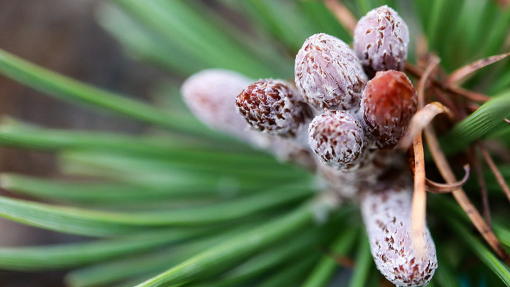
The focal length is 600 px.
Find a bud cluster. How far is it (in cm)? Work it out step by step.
Location: (337, 128)
Edge pixels: (230, 72), (435, 267)
Size in the image = sqrt((435 - 230)^2 + (267 - 72)^2) = 283 px
Actual size: about 2.6 cm
Depth = focal length * actual size / size in the image = 600 * 2.6 / 283 = 5.5 cm
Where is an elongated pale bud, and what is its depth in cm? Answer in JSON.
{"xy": [397, 237], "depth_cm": 5.3}
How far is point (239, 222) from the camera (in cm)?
7.6
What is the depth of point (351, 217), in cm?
7.9
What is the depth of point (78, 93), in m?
0.070
